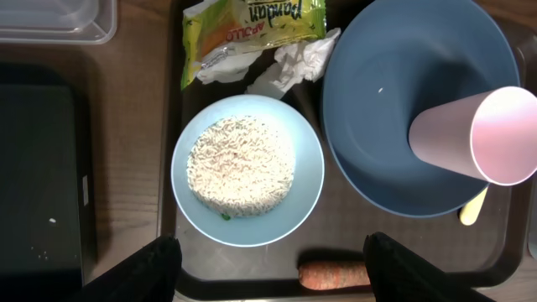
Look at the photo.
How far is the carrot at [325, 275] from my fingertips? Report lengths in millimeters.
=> 193 millimeters.
